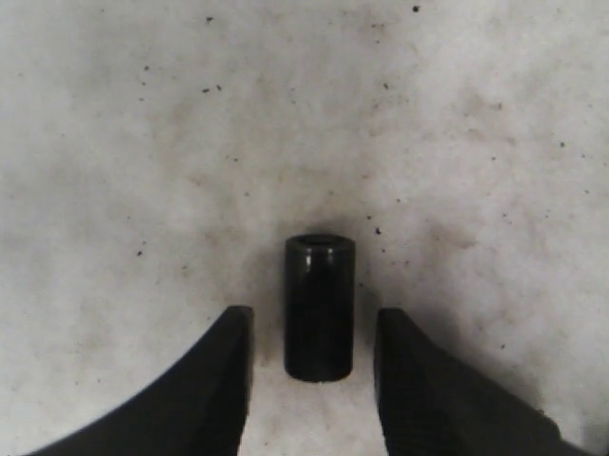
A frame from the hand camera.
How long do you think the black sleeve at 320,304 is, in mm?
38

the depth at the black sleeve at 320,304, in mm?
117

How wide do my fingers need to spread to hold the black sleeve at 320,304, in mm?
18

